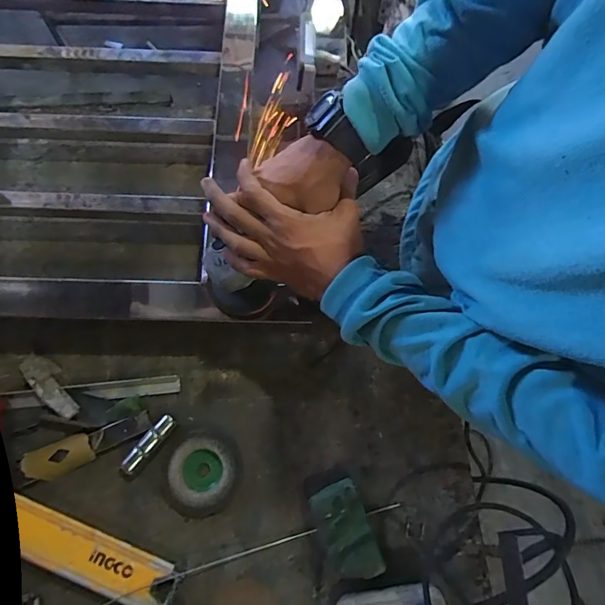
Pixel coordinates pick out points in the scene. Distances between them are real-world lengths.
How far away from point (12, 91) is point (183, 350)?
1.698ft

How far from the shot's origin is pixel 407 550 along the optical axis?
50.8 centimetres

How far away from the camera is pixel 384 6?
173.6cm

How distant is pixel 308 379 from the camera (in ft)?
1.853

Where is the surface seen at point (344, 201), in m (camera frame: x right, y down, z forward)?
(0.041, -0.098, 0.416)

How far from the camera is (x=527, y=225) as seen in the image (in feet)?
0.895

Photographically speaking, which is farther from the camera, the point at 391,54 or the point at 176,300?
the point at 176,300

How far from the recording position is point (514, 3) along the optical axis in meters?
0.309

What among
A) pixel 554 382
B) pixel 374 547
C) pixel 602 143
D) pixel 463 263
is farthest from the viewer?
pixel 374 547

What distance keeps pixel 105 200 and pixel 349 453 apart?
46.1cm

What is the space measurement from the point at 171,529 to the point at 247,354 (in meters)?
0.225

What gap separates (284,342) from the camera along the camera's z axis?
584 mm

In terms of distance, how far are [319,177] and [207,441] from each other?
340 millimetres

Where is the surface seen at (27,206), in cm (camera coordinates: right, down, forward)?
(-36.4, -12.8, 56.4)

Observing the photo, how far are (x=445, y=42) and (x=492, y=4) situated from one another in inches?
1.47

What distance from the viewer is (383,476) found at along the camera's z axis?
0.531 meters

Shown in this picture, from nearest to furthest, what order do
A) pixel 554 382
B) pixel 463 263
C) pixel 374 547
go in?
pixel 554 382, pixel 463 263, pixel 374 547

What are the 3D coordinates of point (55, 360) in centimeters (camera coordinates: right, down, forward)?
(-32.6, 7.7, 56.3)

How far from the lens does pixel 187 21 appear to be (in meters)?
0.748

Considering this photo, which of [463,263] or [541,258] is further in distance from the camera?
[463,263]

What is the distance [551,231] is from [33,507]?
57.9 centimetres

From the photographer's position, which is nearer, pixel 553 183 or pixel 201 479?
pixel 553 183

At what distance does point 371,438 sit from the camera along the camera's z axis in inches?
21.56
